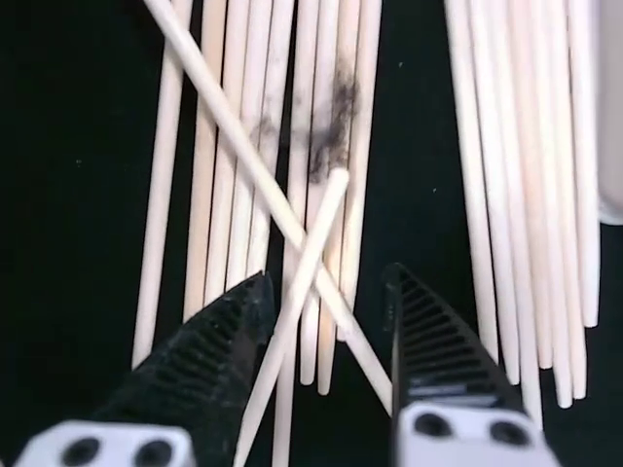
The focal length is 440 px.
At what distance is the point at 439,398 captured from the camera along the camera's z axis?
8.4 centimetres

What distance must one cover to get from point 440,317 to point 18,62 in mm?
129

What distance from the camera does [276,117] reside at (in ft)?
0.422

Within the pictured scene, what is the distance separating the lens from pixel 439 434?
0.076 m

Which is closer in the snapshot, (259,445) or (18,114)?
(18,114)

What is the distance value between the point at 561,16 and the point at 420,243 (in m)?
0.077

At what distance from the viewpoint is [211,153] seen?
0.128m

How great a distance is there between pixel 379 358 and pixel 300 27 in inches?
4.16

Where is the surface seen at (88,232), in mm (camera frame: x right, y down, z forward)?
(-64, 1, 131)

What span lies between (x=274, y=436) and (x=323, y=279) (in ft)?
0.192

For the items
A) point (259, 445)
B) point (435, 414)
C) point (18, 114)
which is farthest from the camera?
point (259, 445)

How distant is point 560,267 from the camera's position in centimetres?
14.4

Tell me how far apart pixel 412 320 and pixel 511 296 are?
57 mm

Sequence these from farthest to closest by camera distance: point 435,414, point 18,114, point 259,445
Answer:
point 259,445 > point 18,114 > point 435,414

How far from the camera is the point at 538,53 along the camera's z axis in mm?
129

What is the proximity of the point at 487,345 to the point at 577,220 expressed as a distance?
0.164 ft

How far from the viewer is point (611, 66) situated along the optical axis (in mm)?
125

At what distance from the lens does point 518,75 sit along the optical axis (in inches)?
5.12

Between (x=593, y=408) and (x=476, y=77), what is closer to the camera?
(x=476, y=77)

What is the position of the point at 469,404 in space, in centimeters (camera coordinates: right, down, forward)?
(3.0, 3.3, 8.3)

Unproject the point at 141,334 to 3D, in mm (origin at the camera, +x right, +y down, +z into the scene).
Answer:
(-51, 33, 138)

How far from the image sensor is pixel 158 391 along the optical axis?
0.288 feet

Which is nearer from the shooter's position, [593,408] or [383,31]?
[383,31]
